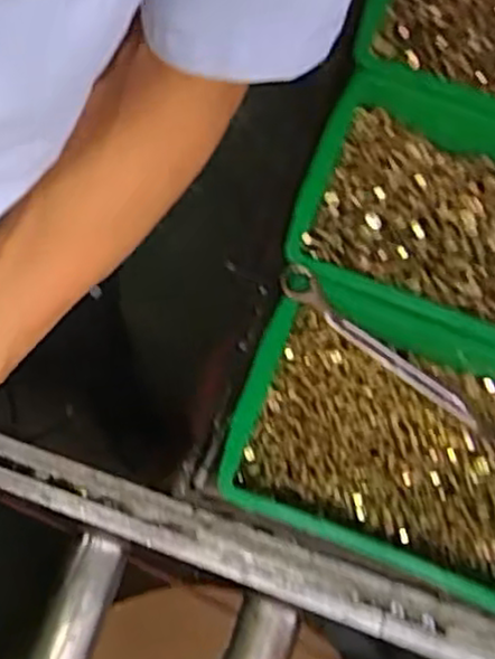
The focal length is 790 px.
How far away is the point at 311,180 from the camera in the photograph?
0.631m

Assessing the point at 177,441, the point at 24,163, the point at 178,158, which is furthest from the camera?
the point at 177,441

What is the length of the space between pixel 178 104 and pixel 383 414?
1.114 ft

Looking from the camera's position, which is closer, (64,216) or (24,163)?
(24,163)

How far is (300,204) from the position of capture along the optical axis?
62.6 centimetres

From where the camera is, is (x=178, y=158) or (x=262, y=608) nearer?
(x=178, y=158)

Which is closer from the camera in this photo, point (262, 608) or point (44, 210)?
point (44, 210)

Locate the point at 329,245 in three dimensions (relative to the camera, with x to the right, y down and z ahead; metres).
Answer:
(0.063, -0.066, 0.647)

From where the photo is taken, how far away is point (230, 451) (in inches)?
22.14

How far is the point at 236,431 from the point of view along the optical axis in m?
0.568

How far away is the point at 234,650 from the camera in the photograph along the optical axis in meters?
0.629

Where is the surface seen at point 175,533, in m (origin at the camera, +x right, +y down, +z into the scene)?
(-0.058, 0.162, 0.624)

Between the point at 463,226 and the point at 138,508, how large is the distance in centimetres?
35.4

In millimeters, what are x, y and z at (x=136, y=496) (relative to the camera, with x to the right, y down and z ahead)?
(-90, 134, 626)

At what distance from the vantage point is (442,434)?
64.0 cm

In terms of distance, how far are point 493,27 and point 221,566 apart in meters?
0.514

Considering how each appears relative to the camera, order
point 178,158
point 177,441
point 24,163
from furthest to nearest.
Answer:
point 177,441 > point 178,158 > point 24,163

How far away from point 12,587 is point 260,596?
1.511ft

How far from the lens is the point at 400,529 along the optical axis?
62.1 centimetres

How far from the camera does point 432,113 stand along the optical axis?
696 millimetres

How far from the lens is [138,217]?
409 millimetres

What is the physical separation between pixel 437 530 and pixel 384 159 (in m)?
0.301

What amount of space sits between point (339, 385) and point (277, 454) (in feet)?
0.246
